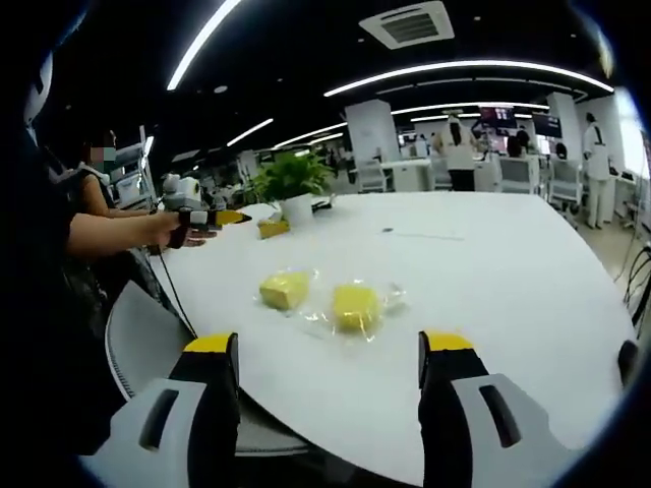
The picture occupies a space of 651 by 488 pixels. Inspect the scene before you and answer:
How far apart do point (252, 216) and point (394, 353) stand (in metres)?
1.41

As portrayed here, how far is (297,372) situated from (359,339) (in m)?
0.11

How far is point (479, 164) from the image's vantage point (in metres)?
2.22

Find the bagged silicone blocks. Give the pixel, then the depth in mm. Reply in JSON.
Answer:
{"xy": [285, 289], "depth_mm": 404}

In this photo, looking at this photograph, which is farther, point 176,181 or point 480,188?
point 480,188

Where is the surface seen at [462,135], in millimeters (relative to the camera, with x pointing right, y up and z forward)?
(1643, 1279, 2016)

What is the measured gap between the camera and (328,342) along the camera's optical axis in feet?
1.01

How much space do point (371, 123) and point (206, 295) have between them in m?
5.76

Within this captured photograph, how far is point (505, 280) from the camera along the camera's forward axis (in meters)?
0.31

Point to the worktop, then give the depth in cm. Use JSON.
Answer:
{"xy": [488, 264], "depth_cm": 37.0}

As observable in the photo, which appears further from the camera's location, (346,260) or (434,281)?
(346,260)

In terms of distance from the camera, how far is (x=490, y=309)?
0.865ft

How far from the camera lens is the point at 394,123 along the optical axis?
5047 mm

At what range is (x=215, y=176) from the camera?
16.236ft

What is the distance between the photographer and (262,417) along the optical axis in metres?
0.20

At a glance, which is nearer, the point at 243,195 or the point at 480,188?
the point at 480,188

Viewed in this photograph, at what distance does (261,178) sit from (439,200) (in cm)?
80.7

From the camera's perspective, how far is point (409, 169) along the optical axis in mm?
2905

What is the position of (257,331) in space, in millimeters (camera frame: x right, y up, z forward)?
(-127, -168, 356)
